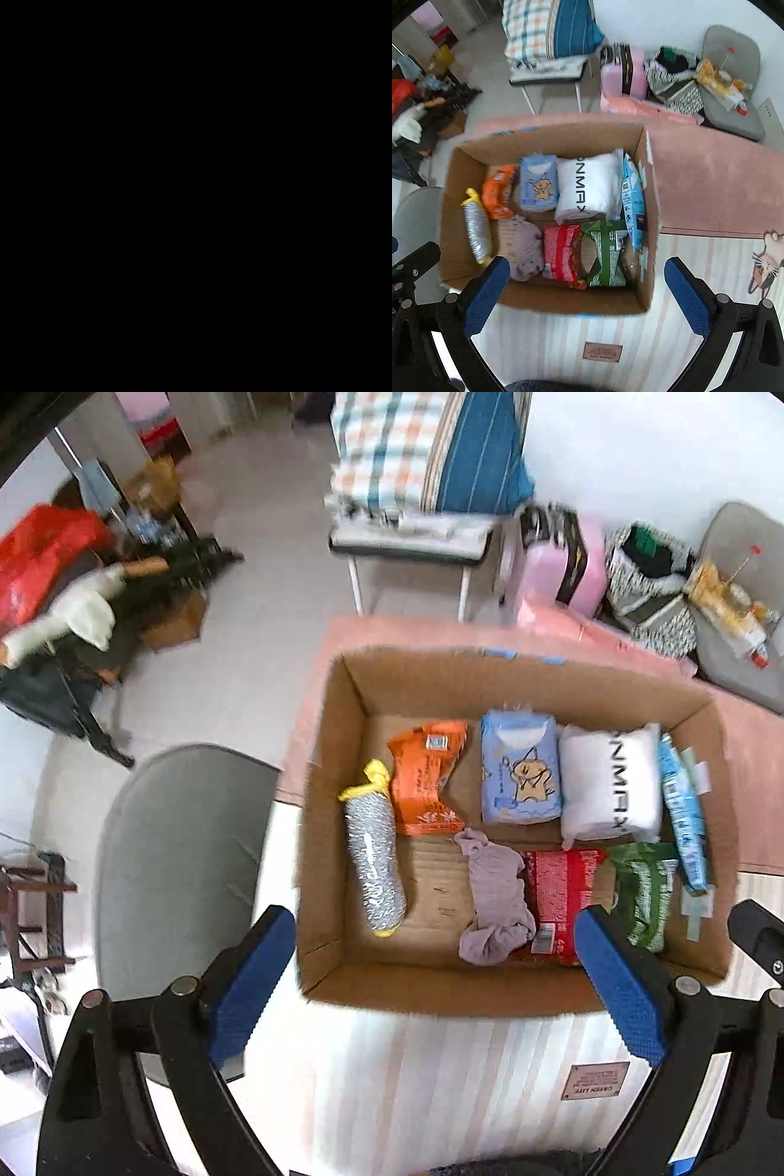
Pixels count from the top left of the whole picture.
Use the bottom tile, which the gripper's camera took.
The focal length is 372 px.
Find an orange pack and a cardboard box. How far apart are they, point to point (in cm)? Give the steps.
Orange pack: at (423, 778), depth ≈ 31.8 cm
Cardboard box: at (333, 814), depth ≈ 30.2 cm
Gap across the image ≈ 8.1 cm
Depth gap = 31.8 − 30.2 = 1.6 cm
Total distance = √(gap across the image² + depth gap²) = √(8.1² + 1.6²) = 8.3 cm
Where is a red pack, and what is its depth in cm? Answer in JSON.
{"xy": [557, 892], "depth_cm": 30.7}
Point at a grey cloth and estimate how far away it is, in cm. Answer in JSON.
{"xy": [493, 899], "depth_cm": 30.9}
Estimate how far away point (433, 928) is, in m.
0.34
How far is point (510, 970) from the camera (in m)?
0.31
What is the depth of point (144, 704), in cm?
126.4
